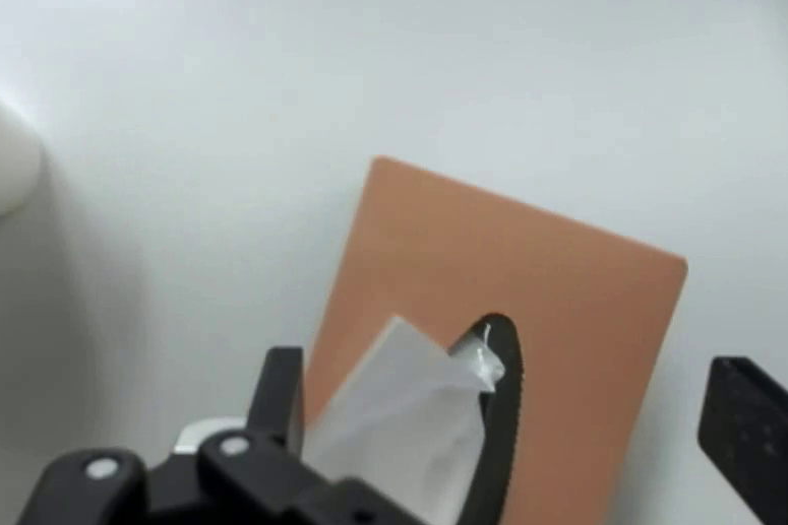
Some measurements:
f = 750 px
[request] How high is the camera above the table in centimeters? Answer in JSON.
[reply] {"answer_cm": 37.5}
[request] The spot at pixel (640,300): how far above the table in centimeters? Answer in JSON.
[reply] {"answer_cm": 12.3}
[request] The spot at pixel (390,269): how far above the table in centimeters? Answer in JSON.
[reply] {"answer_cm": 12.6}
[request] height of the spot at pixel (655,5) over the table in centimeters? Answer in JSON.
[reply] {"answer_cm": 0.0}
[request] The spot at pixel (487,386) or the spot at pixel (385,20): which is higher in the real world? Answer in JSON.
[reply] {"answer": "spot at pixel (487,386)"}
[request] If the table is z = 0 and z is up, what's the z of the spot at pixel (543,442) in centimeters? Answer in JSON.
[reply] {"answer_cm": 12.3}
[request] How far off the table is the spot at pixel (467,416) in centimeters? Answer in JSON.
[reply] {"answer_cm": 13.6}
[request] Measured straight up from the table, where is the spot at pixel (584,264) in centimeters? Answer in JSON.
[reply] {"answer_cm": 12.4}
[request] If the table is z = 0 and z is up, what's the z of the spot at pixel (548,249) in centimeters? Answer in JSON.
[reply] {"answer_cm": 12.5}
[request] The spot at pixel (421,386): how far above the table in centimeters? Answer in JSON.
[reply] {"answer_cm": 14.0}
